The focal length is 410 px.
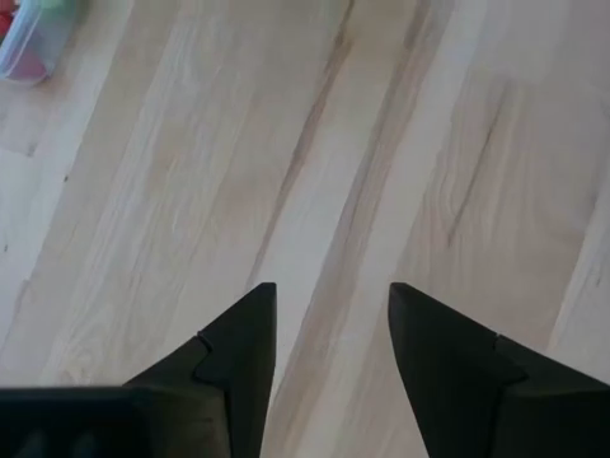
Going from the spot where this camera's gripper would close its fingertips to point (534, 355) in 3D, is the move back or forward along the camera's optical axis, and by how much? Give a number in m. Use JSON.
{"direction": "back", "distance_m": 0.042}

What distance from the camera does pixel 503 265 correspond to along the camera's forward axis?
24.8 centimetres

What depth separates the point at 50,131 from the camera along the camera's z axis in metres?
0.356

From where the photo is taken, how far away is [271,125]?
0.301m

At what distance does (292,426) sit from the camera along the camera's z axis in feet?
0.877

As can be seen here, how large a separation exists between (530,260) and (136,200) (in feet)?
0.922

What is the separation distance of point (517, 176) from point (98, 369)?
327 mm

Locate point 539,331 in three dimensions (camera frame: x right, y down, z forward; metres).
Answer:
(0.136, 0.059, 0.239)

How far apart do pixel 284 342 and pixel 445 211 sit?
0.136 metres

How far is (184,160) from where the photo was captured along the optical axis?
0.316 meters

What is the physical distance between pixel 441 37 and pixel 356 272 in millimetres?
167

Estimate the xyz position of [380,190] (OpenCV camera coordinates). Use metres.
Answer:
(0.050, -0.026, 0.274)

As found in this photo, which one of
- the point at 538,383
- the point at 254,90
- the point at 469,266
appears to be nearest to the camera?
the point at 538,383

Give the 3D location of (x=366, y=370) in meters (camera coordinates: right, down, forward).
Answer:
(0.039, 0.090, 0.260)

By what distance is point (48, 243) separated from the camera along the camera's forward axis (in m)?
0.340

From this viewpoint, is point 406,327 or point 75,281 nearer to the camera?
point 406,327

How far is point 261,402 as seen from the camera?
8.4cm

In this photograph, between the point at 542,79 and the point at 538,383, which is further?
the point at 542,79

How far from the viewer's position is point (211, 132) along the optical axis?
313 mm

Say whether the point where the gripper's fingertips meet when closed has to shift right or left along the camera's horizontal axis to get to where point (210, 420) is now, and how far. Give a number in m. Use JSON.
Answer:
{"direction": "left", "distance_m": 0.020}

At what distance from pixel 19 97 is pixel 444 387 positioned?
44.0 cm

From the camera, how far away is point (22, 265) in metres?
0.345

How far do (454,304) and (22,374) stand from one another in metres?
0.341

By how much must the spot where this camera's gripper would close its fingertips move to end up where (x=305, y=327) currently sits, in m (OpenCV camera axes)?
(-0.008, 0.046, 0.165)

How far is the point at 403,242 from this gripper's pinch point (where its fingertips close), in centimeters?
16.5

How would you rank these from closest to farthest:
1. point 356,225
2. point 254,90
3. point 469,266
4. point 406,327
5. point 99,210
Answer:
point 406,327, point 469,266, point 356,225, point 254,90, point 99,210

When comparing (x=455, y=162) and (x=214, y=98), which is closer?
(x=455, y=162)
